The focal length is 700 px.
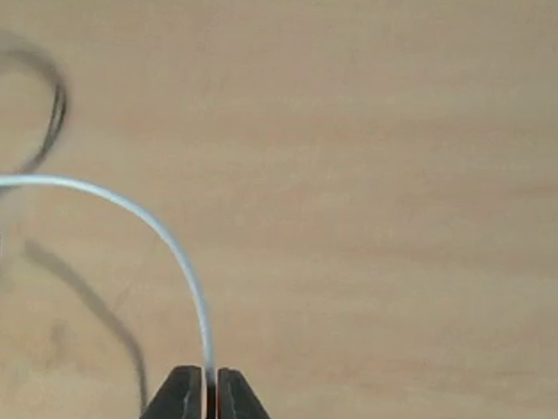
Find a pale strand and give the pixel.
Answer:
[13,182]

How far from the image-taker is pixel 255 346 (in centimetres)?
41.5

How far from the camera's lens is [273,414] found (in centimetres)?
39.7

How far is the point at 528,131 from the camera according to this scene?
485 millimetres

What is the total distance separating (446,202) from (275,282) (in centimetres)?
12.2

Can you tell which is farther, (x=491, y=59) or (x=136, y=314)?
(x=491, y=59)

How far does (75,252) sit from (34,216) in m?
0.04

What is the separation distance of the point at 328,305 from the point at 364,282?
27mm

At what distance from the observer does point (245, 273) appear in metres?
0.44

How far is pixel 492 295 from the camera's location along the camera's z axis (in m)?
0.43

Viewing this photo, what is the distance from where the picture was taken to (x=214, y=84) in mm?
500

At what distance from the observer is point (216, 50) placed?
0.51 m

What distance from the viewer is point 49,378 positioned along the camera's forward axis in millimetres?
404

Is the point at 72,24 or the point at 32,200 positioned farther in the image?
the point at 72,24

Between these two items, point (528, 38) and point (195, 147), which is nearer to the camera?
point (195, 147)

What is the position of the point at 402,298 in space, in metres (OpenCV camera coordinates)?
(0.074, 0.055, 0.430)

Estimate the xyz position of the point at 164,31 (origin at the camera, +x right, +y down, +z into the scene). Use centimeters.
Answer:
(-8.3, -12.7, 52.0)

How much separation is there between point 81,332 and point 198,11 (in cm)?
25.2
